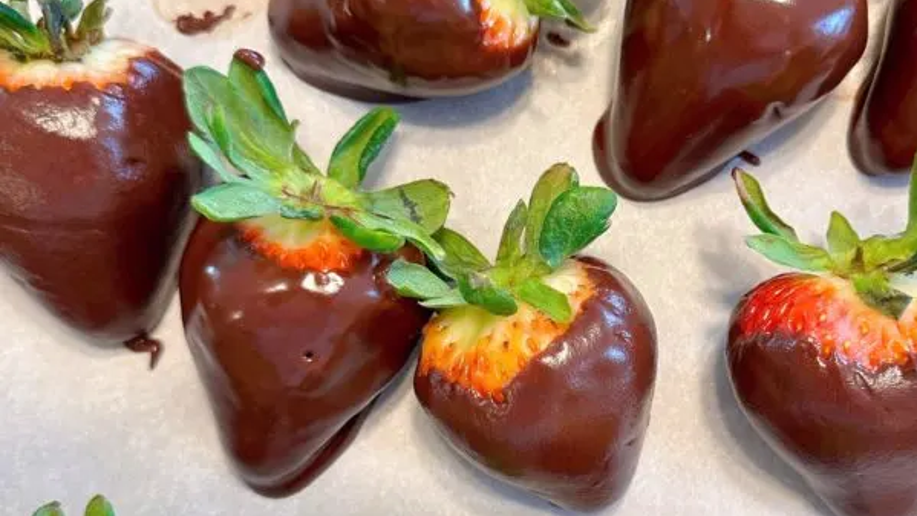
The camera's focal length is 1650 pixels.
Seen from the camera, the chocolate covered strawberry located at (x=294, y=279) lies at a depth of 25.1 cm.
The chocolate covered strawberry located at (x=294, y=279) has a width of 4.2 cm.
The physical length of the chocolate covered strawberry located at (x=294, y=279) comes to roughly 6.6 cm.
